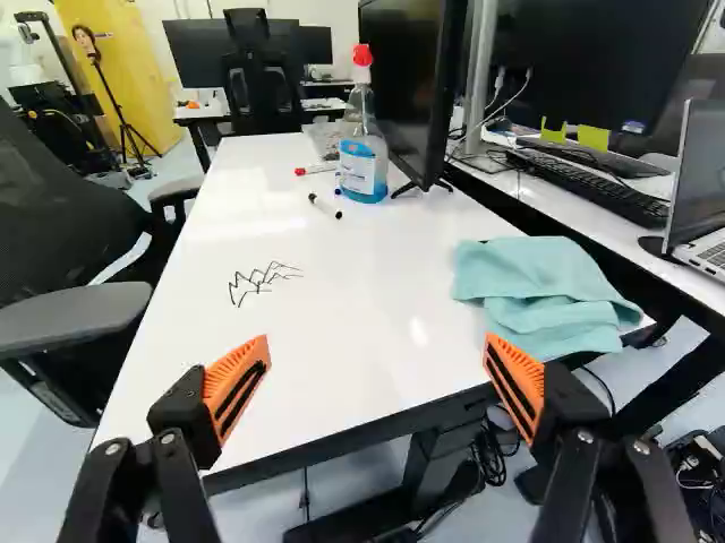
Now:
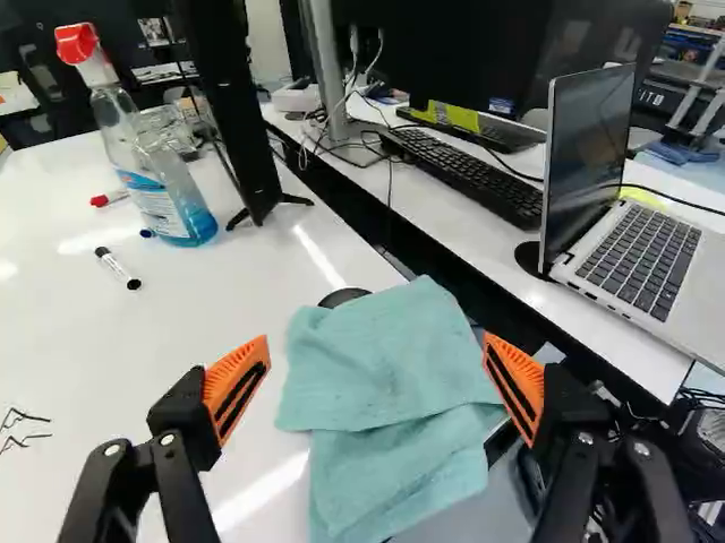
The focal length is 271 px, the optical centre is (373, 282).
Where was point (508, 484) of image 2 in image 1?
hidden
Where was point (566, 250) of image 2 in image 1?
[689, 242]
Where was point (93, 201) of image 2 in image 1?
[296, 171]
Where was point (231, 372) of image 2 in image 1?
moved
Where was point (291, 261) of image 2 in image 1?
[444, 220]
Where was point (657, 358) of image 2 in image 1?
out of view
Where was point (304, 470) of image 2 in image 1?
[472, 319]
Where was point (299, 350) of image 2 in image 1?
[466, 261]
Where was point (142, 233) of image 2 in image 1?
[335, 191]
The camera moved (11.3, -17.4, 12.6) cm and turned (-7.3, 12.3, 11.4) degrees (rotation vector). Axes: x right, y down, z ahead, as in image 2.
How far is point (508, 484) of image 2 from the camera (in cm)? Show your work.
Same point in image 1: hidden, so can't triangulate
Depth by eye ≈ 79.7 cm
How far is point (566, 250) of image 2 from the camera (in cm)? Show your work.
Same point in image 1: (689, 242)
Lens distortion: too large to triangulate
Depth by eye ≈ 39.2 cm
